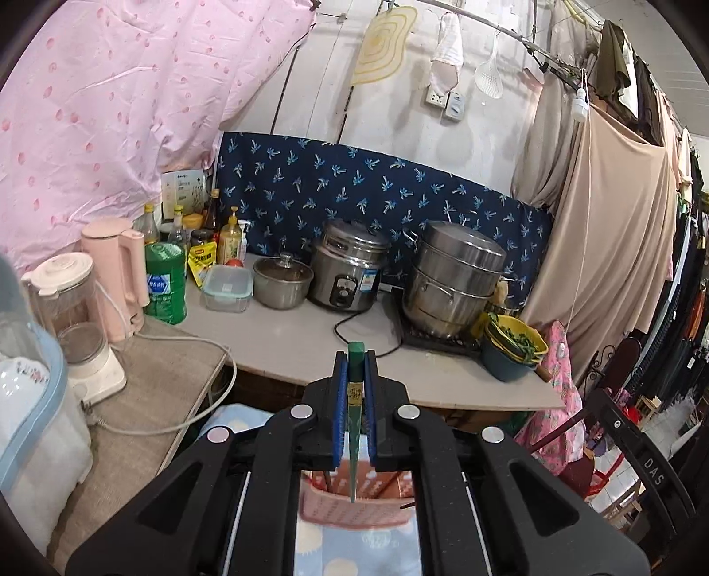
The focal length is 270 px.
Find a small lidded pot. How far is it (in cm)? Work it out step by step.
Position in the image: (282, 277)
Edge pixels: (253, 281), (310, 281)
Size in pixels = 310 - 253 = 57 px
Physical size ≈ 17.3 cm
Depth = focal length * physical size / size in pixels = 270 * 17.3 / 57 = 81.9 cm
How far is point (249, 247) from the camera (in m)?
1.099
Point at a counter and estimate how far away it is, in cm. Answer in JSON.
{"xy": [293, 341], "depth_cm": 68.7}
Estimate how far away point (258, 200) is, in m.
1.018
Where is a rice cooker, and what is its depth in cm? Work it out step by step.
Position in the image: (350, 266)
Edge pixels: (336, 310), (357, 223)
Size in pixels = sqrt((357 - 336)^2 + (310 - 223)^2) = 89 px
Physical size ≈ 28.6 cm
Depth = focal length * physical size / size in pixels = 270 * 28.6 / 89 = 86.8 cm
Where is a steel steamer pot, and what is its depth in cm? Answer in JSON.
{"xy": [452, 275], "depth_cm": 72.3}
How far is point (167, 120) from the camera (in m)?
0.551
